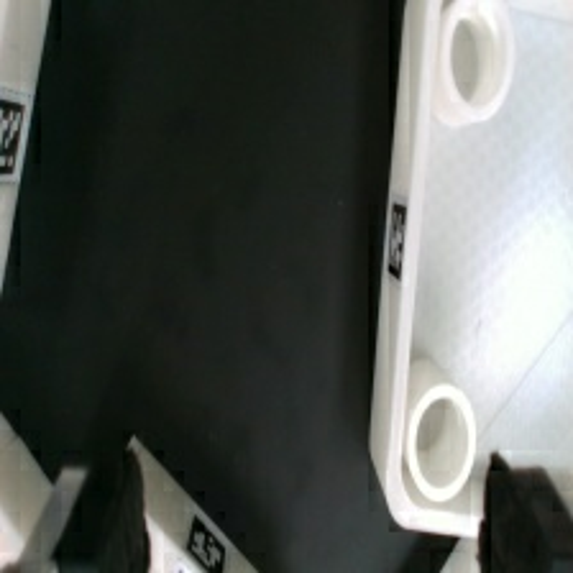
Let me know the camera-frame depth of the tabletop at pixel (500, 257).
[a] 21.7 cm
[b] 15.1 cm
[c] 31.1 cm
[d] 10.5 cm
[a]
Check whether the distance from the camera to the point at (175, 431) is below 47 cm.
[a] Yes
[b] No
[a]
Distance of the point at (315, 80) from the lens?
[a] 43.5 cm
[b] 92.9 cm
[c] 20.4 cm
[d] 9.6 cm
[c]
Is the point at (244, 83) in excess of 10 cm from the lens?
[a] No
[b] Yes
[b]
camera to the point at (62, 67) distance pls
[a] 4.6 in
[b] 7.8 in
[b]
